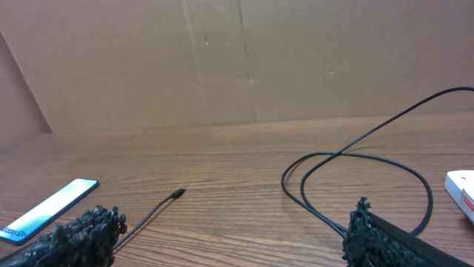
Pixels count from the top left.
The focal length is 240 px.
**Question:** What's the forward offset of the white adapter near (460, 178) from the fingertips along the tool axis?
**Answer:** Approximately 18.7 centimetres.

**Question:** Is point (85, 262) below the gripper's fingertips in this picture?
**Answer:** Yes.

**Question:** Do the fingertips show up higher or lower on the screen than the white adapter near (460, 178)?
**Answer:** Lower.

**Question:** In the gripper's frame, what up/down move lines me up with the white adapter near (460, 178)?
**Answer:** Down 11.1 centimetres.

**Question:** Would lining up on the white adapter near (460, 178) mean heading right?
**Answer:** Yes.

